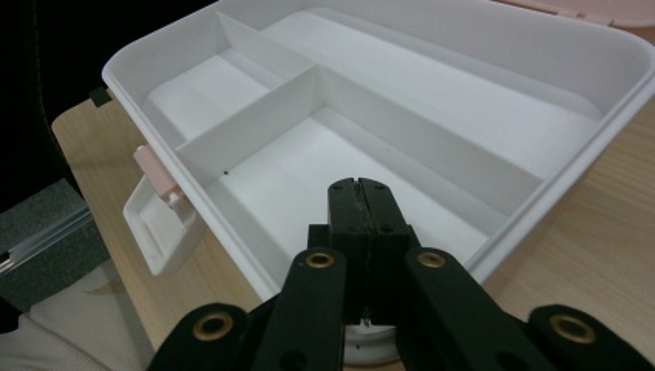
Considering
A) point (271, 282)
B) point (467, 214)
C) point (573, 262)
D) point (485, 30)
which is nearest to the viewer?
point (271, 282)

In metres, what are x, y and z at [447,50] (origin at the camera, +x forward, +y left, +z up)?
(0.177, -0.064, 0.071)

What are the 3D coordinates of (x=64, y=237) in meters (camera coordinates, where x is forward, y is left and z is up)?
(1.138, 0.898, -0.179)

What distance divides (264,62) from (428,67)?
0.09m

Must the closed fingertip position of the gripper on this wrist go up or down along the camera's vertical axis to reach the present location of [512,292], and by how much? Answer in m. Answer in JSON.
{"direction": "down", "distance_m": 0.057}

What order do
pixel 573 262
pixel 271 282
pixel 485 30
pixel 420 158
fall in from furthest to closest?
pixel 573 262 → pixel 485 30 → pixel 420 158 → pixel 271 282

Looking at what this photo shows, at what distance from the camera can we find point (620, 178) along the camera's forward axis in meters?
0.23

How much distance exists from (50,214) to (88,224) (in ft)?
0.67

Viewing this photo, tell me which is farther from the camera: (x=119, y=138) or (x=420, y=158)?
(x=119, y=138)

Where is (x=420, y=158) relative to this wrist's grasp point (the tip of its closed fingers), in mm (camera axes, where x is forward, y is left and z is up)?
(10, -26, 16)

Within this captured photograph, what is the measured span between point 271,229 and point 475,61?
0.13 metres

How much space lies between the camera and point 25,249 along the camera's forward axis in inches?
44.55

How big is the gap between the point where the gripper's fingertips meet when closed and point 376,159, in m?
0.03

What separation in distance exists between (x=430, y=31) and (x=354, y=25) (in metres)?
0.05

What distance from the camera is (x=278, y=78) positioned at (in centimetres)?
19.1

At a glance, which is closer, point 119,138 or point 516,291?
point 516,291

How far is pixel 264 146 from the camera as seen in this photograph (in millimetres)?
155

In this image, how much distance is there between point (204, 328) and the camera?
54 millimetres

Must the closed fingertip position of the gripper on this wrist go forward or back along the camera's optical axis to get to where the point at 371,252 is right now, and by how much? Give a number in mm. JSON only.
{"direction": "back", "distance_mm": 40}

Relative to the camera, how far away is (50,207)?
48.75 inches

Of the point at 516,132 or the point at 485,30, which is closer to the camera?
the point at 516,132

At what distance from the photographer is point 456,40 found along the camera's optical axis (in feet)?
0.56

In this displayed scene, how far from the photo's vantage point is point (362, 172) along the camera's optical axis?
0.413ft

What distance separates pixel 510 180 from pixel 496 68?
9.2cm

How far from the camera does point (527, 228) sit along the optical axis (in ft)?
0.23

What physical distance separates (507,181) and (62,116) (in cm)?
50.3

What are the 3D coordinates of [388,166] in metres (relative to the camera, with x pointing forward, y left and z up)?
(0.125, -0.023, 0.007)
